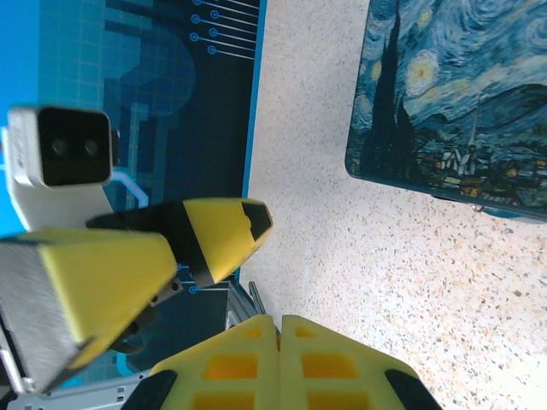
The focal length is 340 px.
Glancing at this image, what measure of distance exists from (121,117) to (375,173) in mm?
624

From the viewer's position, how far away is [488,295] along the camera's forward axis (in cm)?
21.0

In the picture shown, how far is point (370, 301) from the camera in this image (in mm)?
317

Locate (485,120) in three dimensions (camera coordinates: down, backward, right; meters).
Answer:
(-0.037, -0.139, 0.088)

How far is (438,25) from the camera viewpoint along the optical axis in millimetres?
165

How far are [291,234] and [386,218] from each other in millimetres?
206

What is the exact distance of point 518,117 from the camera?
12.6 cm

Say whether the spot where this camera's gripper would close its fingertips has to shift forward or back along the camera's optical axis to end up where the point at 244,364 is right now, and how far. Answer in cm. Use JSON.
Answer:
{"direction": "back", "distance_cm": 2.0}

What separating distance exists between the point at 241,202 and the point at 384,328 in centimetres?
18.9

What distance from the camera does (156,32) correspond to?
0.677 metres

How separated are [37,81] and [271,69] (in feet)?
1.437

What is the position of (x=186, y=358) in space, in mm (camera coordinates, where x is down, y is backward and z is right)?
(31, -68, -18)

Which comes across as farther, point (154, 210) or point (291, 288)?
point (291, 288)

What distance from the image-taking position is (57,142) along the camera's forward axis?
0.167 m

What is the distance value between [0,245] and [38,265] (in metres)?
0.019

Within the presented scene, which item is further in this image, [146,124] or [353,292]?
[146,124]

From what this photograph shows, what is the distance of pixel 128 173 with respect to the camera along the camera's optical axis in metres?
0.697

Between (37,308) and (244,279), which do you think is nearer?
(37,308)

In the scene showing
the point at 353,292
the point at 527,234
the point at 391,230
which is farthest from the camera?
the point at 353,292

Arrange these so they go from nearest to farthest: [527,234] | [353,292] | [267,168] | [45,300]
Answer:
[45,300]
[527,234]
[353,292]
[267,168]

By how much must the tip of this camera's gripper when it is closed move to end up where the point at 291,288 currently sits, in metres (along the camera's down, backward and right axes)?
(0.081, -0.390, 0.022)

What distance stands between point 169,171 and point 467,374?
0.647 m

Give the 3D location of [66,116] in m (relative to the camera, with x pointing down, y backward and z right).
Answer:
(-0.047, -0.170, -0.107)

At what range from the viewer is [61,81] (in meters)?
0.632

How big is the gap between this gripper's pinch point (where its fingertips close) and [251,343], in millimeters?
20

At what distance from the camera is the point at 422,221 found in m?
0.264

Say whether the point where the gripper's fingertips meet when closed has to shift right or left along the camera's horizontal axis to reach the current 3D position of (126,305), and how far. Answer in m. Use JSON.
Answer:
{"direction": "left", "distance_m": 0.051}
